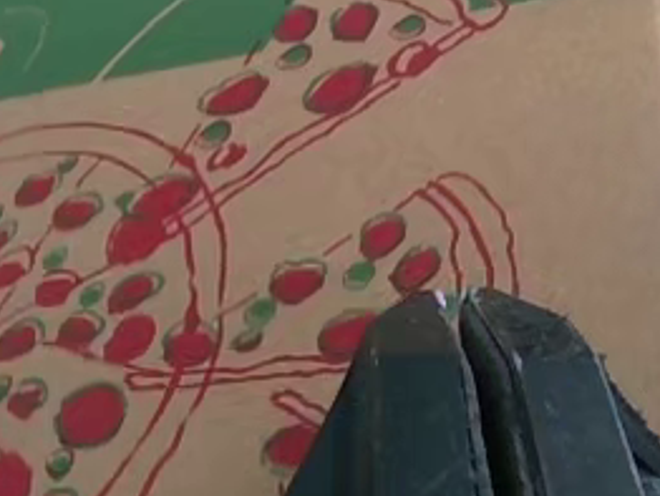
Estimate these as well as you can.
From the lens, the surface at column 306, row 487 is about 7 centimetres away.
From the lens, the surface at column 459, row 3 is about 17 centimetres away.
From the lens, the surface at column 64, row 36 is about 20 centimetres away.
